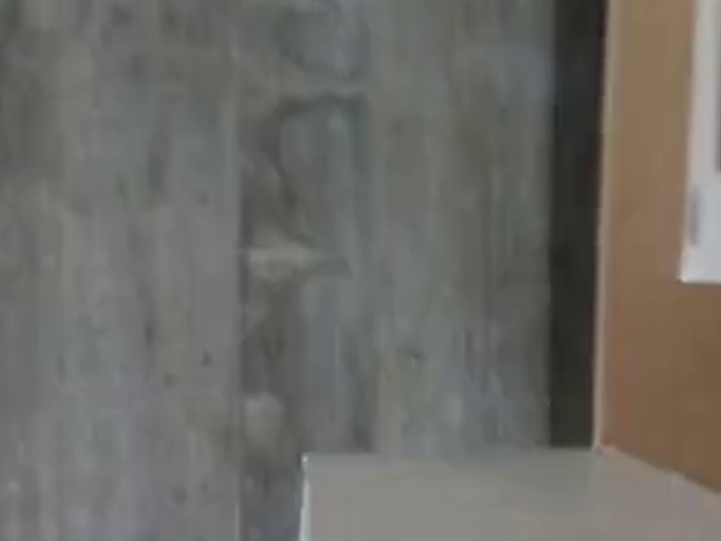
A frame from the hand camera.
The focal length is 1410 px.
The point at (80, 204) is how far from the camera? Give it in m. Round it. About 0.42m.
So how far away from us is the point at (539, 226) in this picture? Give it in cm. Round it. About 43cm.
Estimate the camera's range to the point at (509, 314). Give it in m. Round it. About 0.43m.
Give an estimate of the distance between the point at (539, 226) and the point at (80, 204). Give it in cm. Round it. About 14cm.
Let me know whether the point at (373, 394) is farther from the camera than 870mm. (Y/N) N.
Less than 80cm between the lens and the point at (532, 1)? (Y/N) Y.
